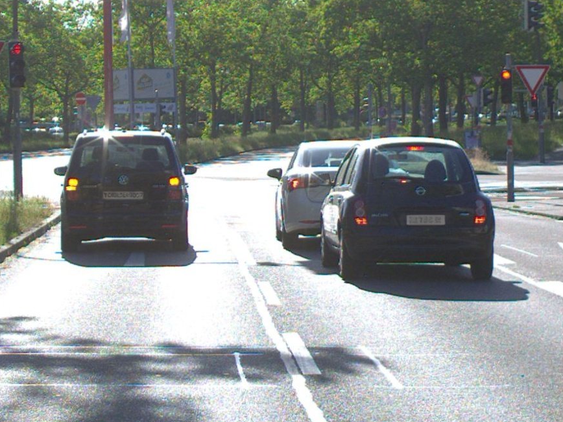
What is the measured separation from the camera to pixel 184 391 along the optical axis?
44.7 ft

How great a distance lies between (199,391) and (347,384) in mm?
1003

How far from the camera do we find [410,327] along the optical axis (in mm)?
18383

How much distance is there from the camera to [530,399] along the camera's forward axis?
527 inches

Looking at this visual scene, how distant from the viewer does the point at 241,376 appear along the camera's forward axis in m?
14.5

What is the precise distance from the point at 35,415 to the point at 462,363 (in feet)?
13.3

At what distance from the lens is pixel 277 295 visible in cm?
2184

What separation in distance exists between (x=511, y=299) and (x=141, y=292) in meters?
3.69

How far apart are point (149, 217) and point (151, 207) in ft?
0.50

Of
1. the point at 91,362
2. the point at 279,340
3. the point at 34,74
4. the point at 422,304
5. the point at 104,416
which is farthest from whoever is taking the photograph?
the point at 34,74

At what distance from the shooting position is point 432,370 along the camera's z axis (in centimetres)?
1508

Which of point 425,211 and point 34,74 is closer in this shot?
point 425,211

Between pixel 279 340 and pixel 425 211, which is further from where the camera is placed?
pixel 425 211

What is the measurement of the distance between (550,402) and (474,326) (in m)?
5.31

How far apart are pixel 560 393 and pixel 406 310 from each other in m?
6.20

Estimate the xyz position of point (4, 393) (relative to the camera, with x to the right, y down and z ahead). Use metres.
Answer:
(-1.68, 1.10, 13.46)

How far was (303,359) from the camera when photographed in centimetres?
1568

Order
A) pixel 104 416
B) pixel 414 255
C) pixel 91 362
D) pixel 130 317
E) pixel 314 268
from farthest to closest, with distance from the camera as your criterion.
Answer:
1. pixel 314 268
2. pixel 414 255
3. pixel 130 317
4. pixel 91 362
5. pixel 104 416

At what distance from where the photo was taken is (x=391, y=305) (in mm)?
20664

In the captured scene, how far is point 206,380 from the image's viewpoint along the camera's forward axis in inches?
569

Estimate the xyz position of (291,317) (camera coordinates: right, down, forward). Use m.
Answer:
(0.08, 0.91, 19.07)

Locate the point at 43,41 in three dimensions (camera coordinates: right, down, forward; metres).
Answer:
(-3.86, -2.74, 35.97)

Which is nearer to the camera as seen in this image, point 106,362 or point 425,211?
point 106,362
